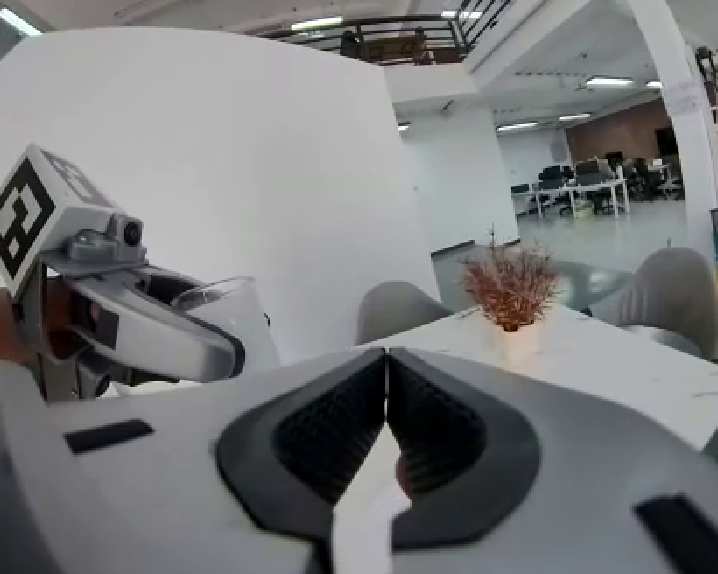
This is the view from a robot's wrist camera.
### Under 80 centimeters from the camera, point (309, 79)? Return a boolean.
False

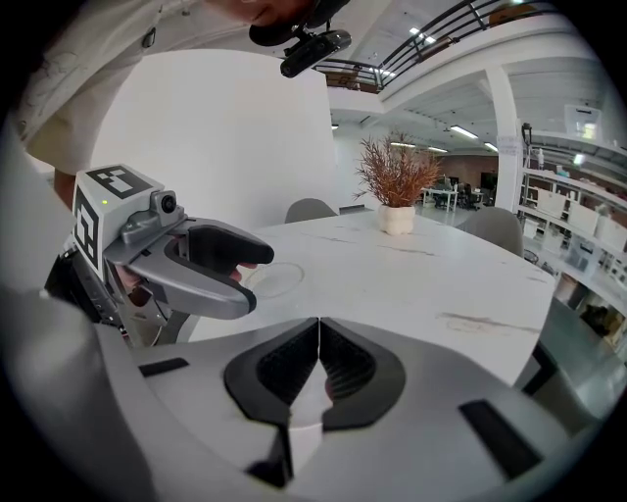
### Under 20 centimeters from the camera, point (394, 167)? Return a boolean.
False

